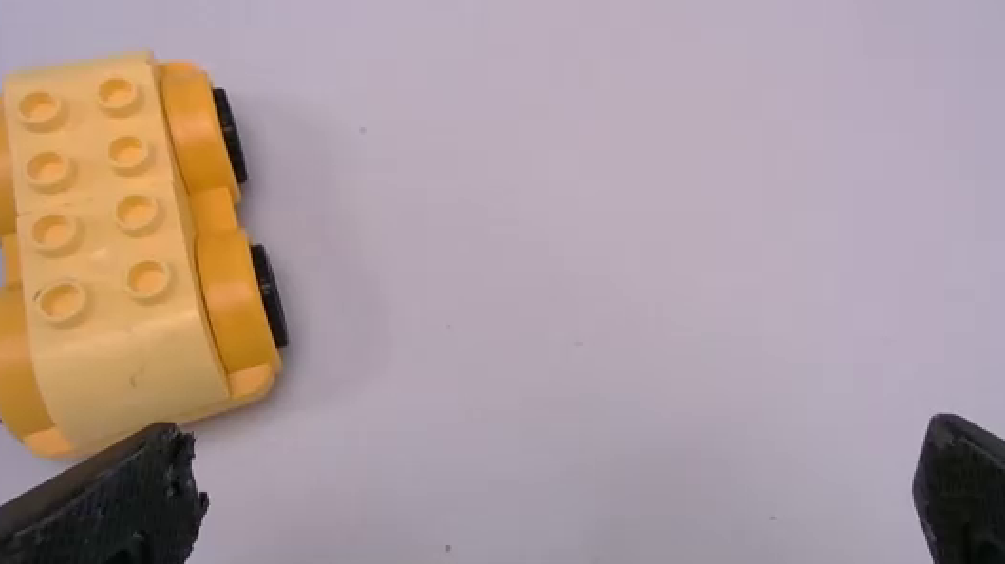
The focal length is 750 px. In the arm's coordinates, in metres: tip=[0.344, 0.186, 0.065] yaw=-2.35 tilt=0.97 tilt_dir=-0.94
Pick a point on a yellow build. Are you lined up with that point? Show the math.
Yellow build: at (133, 318)
Where the gripper would land if lowered vertically: (468, 528)
Gap right in the image ≈ -0.075 m
Gap up in the image ≈ 0.036 m
Image right, in the arm's axes = (cos(yaw), sin(yaw)) = (cos(-2.35), sin(-2.35)) = (-0.703, -0.711)
Image up, in the arm's axes = (-sin(yaw), cos(yaw)) = (0.711, -0.703)
Move = gap right × image right + gap up × image up = -0.075 × (-0.703, -0.711) + 0.036 × (0.711, -0.703) = (0.078, 0.028) m
Target = tip + move = (0.344, 0.186) + (0.078, 0.028) = (0.422, 0.214) m
Length of the move = √(0.078² + 0.028²) = 0.083 m
Lined up (within 0.02 m)? 0.083 ≥ 0.02, so no
